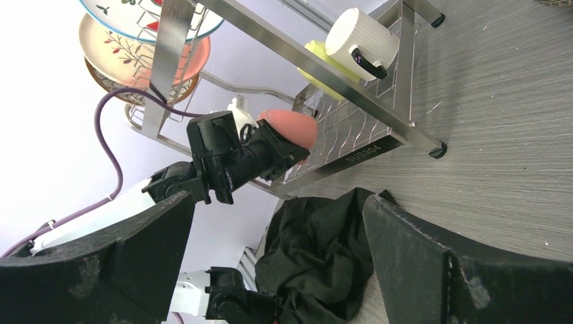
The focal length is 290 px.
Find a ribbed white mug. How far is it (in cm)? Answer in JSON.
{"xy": [361, 42], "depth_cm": 45.9}
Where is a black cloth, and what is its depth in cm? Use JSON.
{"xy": [313, 268], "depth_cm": 40.0}
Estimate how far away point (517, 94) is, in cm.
32.0
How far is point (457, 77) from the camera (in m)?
0.41
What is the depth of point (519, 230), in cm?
26.6
